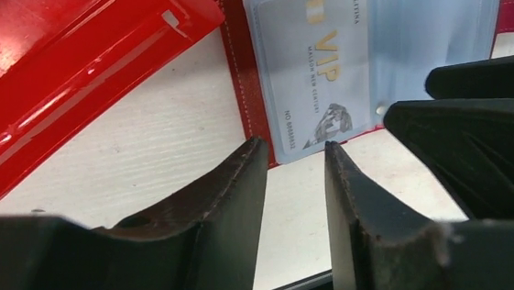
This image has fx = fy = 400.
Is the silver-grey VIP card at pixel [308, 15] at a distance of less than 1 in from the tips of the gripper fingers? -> No.
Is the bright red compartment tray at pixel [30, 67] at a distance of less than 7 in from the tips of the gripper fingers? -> Yes.
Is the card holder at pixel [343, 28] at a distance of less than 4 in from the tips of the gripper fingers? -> Yes.
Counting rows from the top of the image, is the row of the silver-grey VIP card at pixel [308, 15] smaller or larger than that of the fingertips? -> Smaller.
